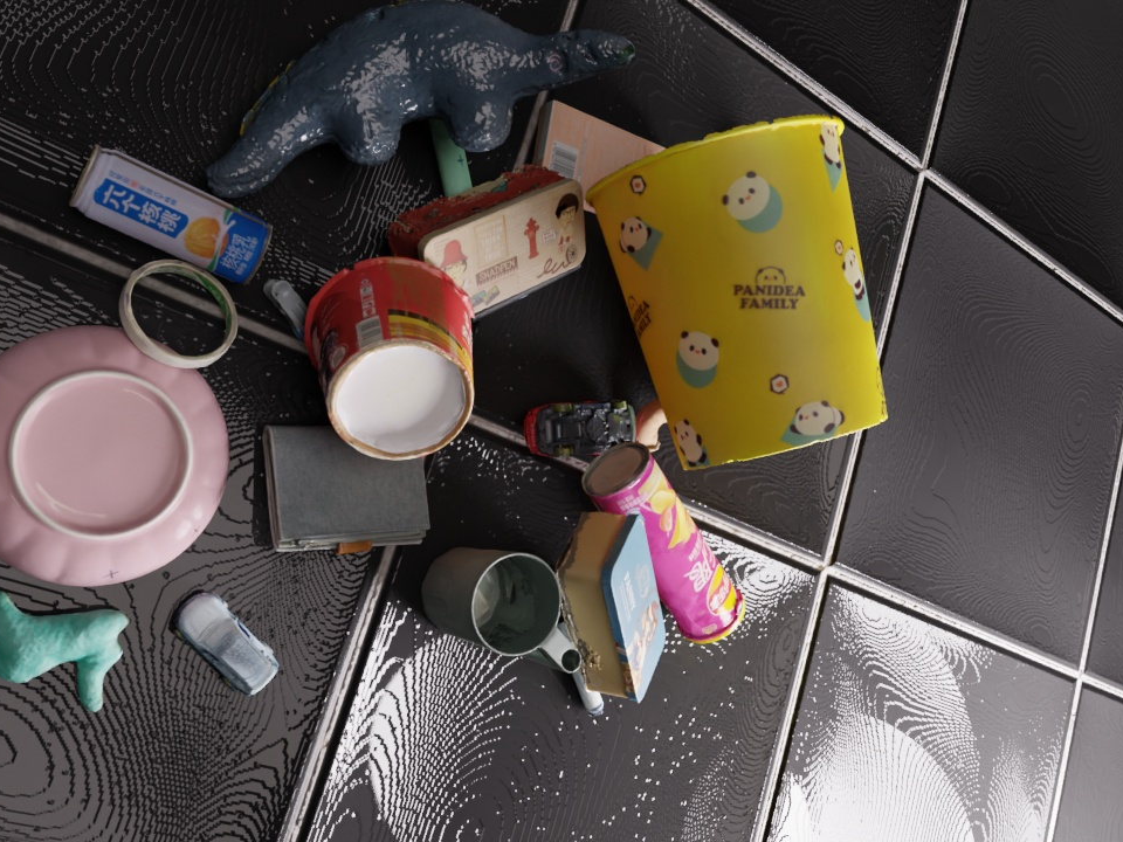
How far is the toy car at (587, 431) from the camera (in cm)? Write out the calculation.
Endpoints: (523, 431), (635, 429)
True size ≈ 10.4 cm
Apparent size = √((635 − 523)² + (431 − 429)²) = 112 px
Focal length ≈ 1070 px
Depth = focal length × true size / apparent size = 1070 × 10.4 / 112 = 99.4 cm
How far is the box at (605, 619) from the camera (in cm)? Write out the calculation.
Endpoints: (594, 511), (635, 702)
True size ≈ 17.3 cm
Apparent size = √((635 − 594)² + (702 − 511)²) = 195 px
Depth = focal length × true size / apparent size = 1070 × 17.3 / 195 = 94.9 cm
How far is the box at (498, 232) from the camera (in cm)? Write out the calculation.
Endpoints: (393, 255), (576, 181)
True size ≈ 17.1 cm
Apparent size = √((576 − 393)² + (255 − 181)²) = 197 px
Depth = focal length × true size / apparent size = 1070 × 17.1 / 197 = 92.9 cm
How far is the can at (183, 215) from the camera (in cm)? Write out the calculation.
Endpoints: (81, 175), (263, 258)
True size ≈ 15.0 cm
Apparent size = √((263 − 81)² + (258 − 175)²) = 200 px
Depth = focal length × true size / apparent size = 1070 × 15.0 / 200 = 80.2 cm
